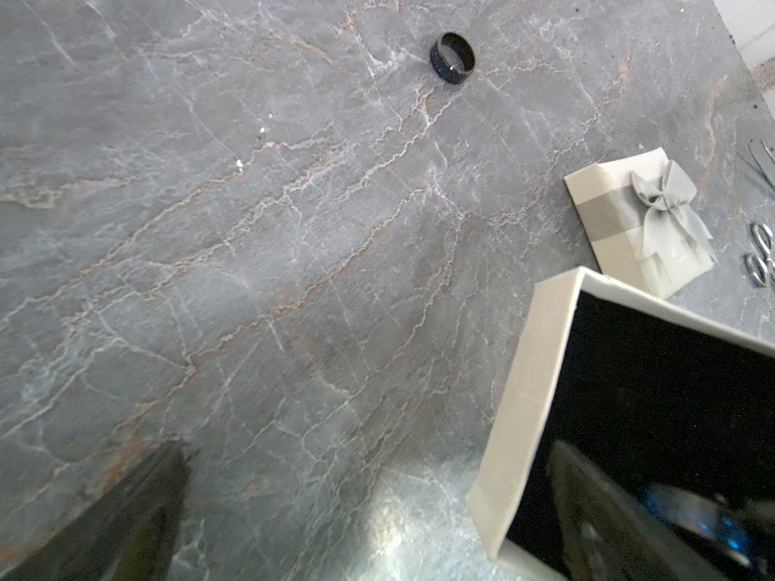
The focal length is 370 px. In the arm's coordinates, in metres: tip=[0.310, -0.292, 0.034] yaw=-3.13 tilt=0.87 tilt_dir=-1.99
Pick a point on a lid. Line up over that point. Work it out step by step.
Lid: at (647, 224)
Going straight down, the gripper lands at: (331, 443)
Offset right in the image ≈ 0.156 m
Offset up in the image ≈ 0.085 m
Image right, in the arm's axes = (cos(yaw), sin(yaw)) = (cos(-3.13), sin(-3.13)) = (-1.000, -0.012)
Image up, in the arm's axes = (-sin(yaw), cos(yaw)) = (0.012, -1.000)
Move = offset right × image right + offset up × image up = 0.156 × (-1.000, -0.012) + 0.085 × (0.012, -1.000) = (-0.155, -0.087) m
Target = tip + move = (0.310, -0.292) + (-0.155, -0.087) = (0.155, -0.379) m
Length of the move = √((-0.155)² + (-0.087)²) = 0.178 m
Already lined up (within 0.02 m)? 0.178 ≥ 0.02, so no
